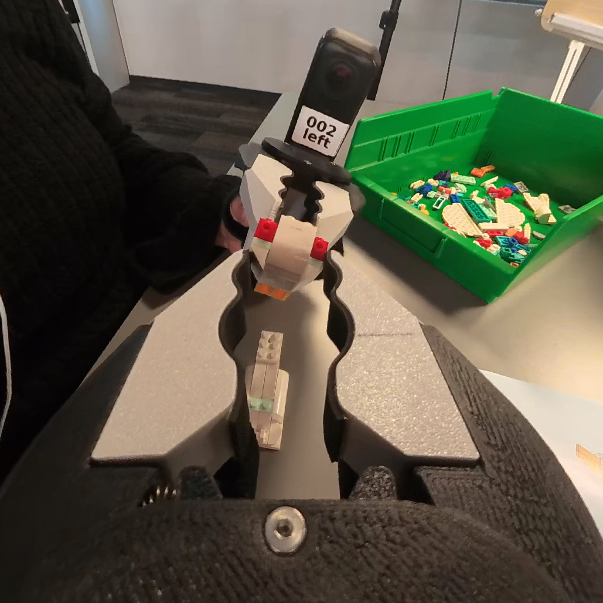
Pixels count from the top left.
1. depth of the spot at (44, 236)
Estimated at 21.2 cm.
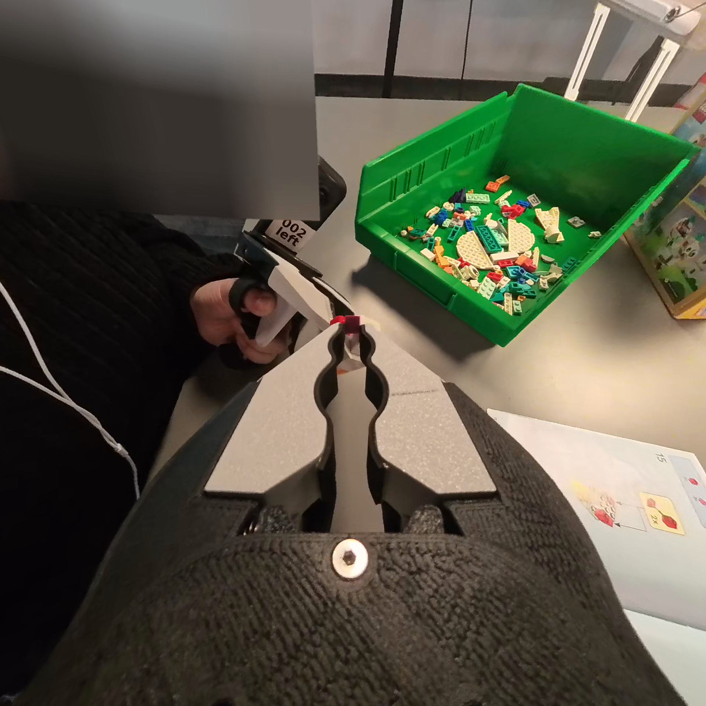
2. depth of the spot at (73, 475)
Estimated at 18.7 cm.
